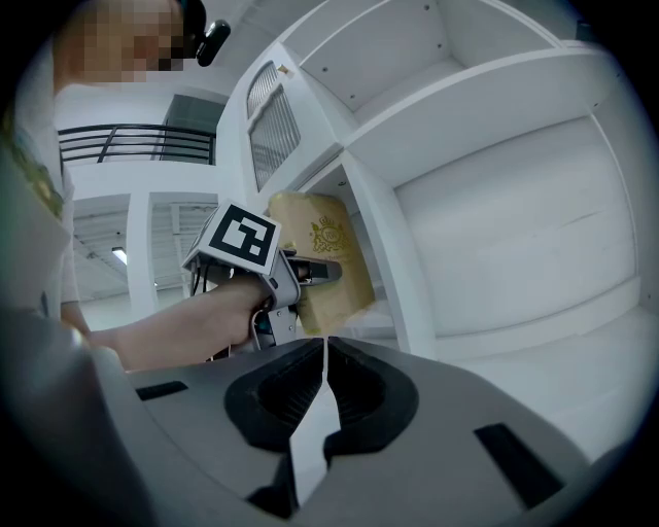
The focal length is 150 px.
Between point (358, 309) and point (399, 275), which is at greater depth?
Point (358, 309).
Which is the more distant of point (420, 231) and point (341, 213)?
Point (420, 231).
What's the z-distance of point (366, 184) from the camera?
207 millimetres.
How far is point (465, 287) from where the picture was taken?
298 millimetres.
